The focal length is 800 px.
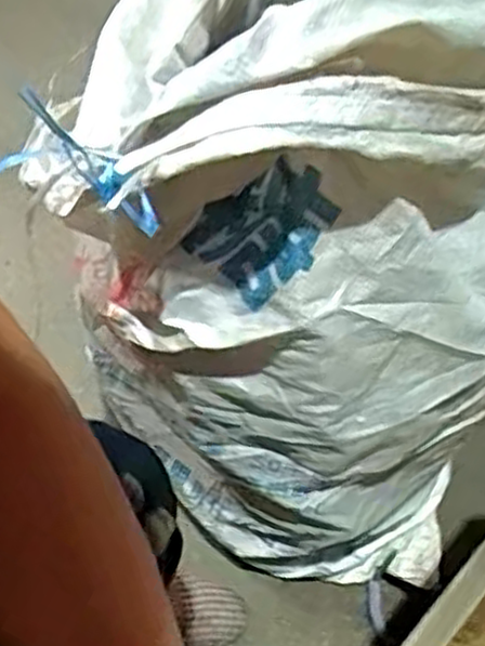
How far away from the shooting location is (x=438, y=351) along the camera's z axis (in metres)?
0.51

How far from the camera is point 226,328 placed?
0.47m

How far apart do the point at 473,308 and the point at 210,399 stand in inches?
6.78

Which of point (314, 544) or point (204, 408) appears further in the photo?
point (314, 544)

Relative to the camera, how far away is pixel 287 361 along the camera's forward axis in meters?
0.48

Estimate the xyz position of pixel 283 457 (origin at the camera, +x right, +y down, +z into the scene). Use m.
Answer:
(0.029, 0.096, 0.568)

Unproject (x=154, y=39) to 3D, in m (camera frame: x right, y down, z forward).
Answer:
(-0.061, -0.184, 0.574)

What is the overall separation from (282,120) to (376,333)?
0.498 feet

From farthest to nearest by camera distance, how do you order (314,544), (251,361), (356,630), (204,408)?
(356,630) > (314,544) > (204,408) > (251,361)

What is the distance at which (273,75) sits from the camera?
35.9 cm

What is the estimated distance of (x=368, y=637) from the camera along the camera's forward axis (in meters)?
0.76

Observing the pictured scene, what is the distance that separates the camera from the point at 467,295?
20.23 inches

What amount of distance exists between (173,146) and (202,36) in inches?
8.12

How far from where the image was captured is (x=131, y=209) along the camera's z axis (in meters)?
0.39

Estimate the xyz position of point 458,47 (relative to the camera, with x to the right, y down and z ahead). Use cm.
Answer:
(9.5, -12.0, 40.3)

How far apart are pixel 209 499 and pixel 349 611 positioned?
0.19 metres

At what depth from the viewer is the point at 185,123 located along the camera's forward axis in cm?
36.9

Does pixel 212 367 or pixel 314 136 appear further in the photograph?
pixel 212 367

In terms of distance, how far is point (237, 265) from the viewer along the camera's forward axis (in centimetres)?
45.7

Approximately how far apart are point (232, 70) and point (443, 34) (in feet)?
0.33

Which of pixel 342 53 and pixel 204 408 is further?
pixel 204 408

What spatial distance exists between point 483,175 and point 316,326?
0.12 metres

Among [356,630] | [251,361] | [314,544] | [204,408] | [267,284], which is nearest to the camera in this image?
[267,284]
